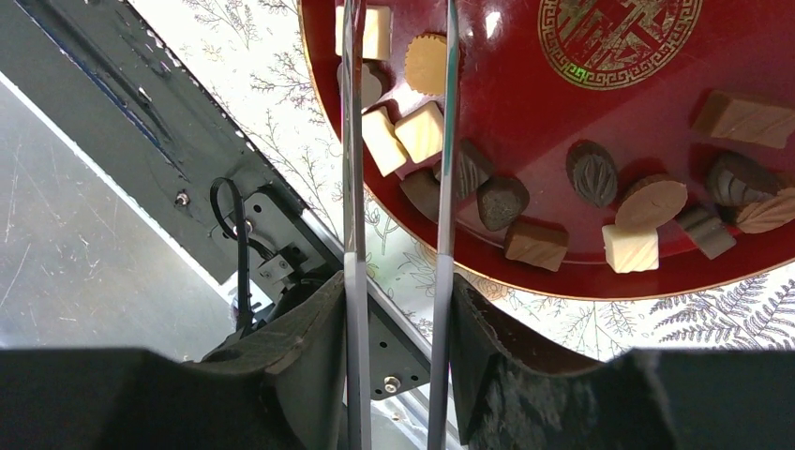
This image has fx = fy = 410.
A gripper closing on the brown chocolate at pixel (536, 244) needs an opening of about 0.9 inches.
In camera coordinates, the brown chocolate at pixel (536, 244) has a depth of 9.4 inches.
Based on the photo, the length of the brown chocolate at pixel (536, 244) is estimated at 1.4 inches.
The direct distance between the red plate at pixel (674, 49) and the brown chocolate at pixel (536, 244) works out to 4.6 inches.
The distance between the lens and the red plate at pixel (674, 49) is 7.5 inches.
